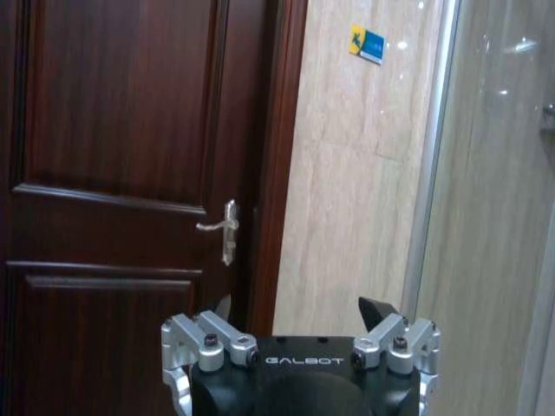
Query: Nearer to camera: pixel [355, 145], or pixel [539, 220]? Answer in a sentence.
Result: Out of pixel [355, 145] and pixel [539, 220], closest to the camera is pixel [355, 145].
Query: Nearer to camera: pixel [505, 380], or pixel [321, 74]? Answer in a sentence.
Result: Out of pixel [505, 380] and pixel [321, 74], closest to the camera is pixel [321, 74].
Query: Nearer to camera: pixel [35, 228], or pixel [518, 181]? Answer in a sentence.
Result: Out of pixel [35, 228] and pixel [518, 181], closest to the camera is pixel [35, 228].
Query: Depth of pixel [484, 82] from the viewer (centimetres)? Tell me briefly.
Result: The camera depth at pixel [484, 82] is 104.3cm.
